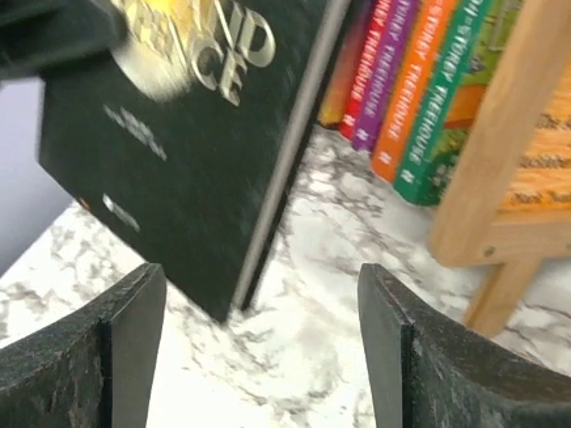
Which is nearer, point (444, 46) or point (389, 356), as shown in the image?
point (389, 356)

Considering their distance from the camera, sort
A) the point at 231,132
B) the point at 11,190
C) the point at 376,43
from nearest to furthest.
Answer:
the point at 231,132
the point at 376,43
the point at 11,190

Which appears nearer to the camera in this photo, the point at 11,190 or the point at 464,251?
the point at 464,251

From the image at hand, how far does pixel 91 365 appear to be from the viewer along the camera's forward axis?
9.0 centimetres

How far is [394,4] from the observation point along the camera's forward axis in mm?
336

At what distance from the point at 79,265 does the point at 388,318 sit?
2.045ft

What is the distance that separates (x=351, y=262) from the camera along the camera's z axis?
47.5cm

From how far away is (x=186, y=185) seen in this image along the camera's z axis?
237 mm

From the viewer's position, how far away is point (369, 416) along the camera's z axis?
0.390m

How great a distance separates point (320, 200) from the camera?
536mm

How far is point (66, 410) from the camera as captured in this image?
0.264 feet

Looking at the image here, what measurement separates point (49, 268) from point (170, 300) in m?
0.229

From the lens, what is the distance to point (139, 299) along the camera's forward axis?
0.393 feet

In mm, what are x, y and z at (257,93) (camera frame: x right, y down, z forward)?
(-10, -42, 199)

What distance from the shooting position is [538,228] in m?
0.326

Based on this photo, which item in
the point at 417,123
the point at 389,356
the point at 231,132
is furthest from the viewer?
the point at 417,123

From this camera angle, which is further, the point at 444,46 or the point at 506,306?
the point at 506,306

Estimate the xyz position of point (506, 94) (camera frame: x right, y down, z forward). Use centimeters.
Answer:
(10.0, -5.4, 25.6)

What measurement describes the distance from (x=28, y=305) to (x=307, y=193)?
0.374 m

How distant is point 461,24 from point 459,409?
25.8 centimetres

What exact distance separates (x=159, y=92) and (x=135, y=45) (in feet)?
0.071

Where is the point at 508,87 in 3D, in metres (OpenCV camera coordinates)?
(0.100, -0.057, 0.254)

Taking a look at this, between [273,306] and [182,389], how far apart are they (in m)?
0.104
